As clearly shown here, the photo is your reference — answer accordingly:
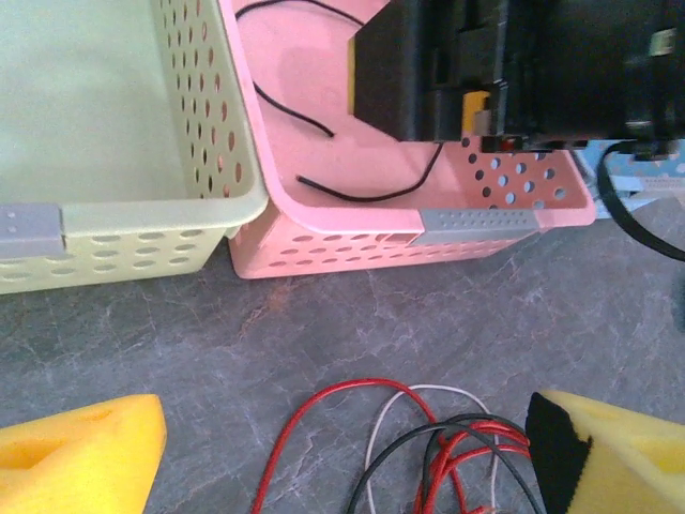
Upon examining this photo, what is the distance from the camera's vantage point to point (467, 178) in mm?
325

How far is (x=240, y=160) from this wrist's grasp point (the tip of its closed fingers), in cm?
10.6

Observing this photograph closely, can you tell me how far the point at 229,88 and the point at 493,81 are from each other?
100mm

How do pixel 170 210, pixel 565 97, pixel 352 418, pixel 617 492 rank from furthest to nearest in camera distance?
pixel 352 418
pixel 565 97
pixel 170 210
pixel 617 492

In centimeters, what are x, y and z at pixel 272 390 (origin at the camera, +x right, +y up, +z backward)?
(-3.2, -6.4, -20.5)

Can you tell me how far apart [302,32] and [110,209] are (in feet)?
0.843

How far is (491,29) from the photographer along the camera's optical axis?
0.469ft

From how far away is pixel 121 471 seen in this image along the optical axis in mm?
79

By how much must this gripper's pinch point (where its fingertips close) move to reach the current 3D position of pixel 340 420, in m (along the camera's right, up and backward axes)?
(0.001, -0.048, -0.120)

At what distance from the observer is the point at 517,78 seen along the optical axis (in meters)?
0.154

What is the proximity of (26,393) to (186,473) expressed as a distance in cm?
7.0

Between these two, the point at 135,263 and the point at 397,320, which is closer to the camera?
the point at 135,263

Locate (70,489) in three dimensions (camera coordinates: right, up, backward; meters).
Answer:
(-0.042, -0.036, -0.065)

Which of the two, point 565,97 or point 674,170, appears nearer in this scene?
point 565,97

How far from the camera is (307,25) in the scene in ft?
1.078

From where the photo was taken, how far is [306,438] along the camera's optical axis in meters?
0.202

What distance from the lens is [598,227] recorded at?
40.9 centimetres

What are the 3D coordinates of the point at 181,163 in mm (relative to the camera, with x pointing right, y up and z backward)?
(-85, 52, -229)

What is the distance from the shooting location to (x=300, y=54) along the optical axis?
0.310 meters

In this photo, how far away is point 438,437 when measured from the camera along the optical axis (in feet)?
0.734

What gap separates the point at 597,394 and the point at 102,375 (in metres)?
0.324

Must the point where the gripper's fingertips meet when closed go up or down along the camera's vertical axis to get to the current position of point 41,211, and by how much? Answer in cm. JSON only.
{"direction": "up", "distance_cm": 4.7}

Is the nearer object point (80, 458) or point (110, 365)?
point (80, 458)

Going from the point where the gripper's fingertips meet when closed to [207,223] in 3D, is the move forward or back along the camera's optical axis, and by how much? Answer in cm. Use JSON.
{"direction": "forward", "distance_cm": 4.1}

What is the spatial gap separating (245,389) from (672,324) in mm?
413

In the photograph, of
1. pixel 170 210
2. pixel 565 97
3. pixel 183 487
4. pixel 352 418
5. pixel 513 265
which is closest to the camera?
pixel 170 210

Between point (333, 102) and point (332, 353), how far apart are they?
18.1cm
